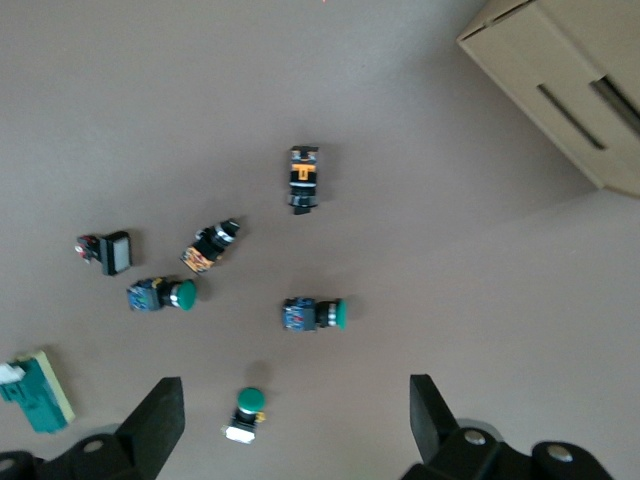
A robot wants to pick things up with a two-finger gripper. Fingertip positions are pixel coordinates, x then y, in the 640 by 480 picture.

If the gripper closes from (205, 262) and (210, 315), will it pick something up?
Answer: No

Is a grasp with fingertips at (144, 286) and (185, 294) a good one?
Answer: No

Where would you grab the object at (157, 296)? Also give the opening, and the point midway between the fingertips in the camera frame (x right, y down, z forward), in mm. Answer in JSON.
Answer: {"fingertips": [[161, 270], [168, 309]], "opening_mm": 56, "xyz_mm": [-207, 64, 508]}

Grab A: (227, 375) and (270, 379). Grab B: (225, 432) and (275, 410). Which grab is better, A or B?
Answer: B

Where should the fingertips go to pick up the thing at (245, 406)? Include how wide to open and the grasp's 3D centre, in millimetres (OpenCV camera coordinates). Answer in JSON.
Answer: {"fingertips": [[231, 404], [271, 417]], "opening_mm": 63, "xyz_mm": [-104, 249, 565]}

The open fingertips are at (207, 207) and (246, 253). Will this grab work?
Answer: Yes

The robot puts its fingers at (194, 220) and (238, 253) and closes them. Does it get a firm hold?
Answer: Yes

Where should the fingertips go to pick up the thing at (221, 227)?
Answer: [[195, 224], [231, 255]]

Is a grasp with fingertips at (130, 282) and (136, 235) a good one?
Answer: No

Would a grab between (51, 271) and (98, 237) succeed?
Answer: No

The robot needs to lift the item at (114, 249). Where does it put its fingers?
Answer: [[73, 233], [138, 267]]

